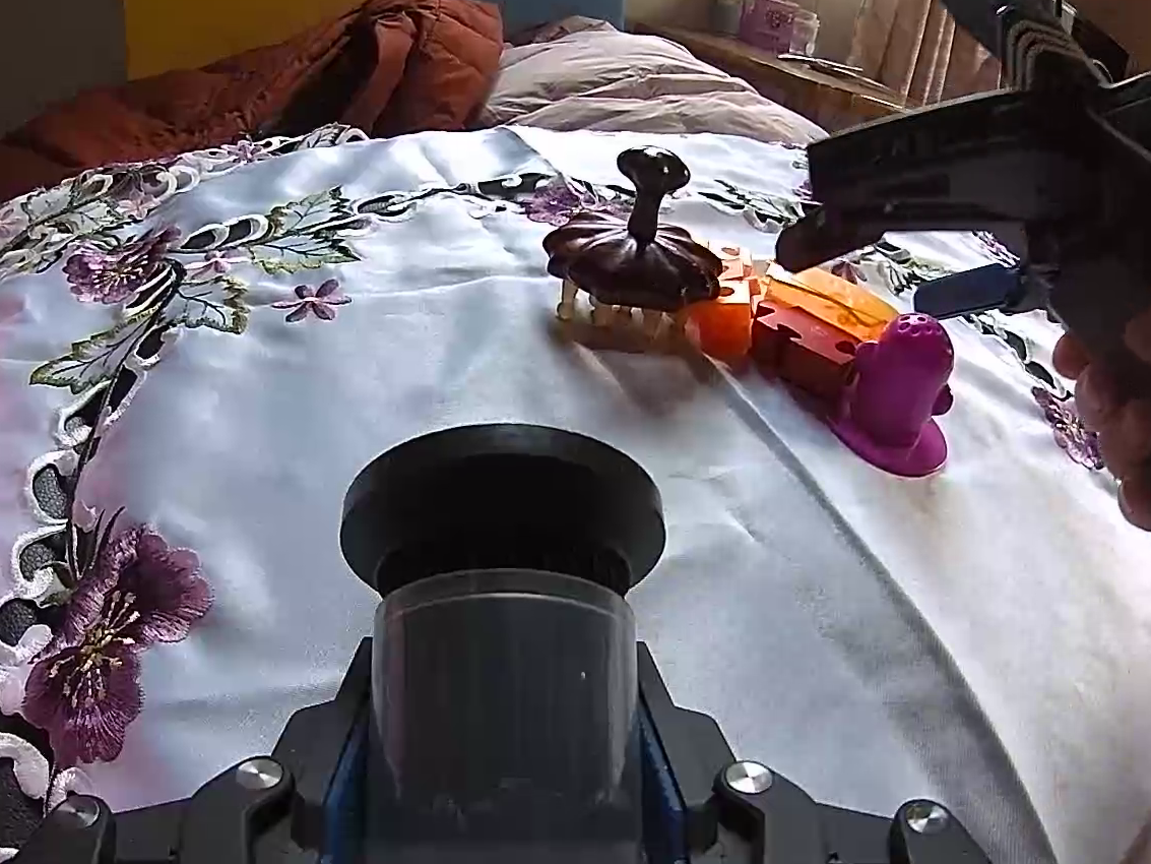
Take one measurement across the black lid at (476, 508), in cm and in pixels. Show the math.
True size ≈ 5.1 cm
Edge pixels: (343, 509), (661, 508)
Apparent size = √((661 - 343)² + (509 - 508)²) = 318 px
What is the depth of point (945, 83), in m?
1.059
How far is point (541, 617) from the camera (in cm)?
8.5
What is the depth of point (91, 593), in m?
0.131
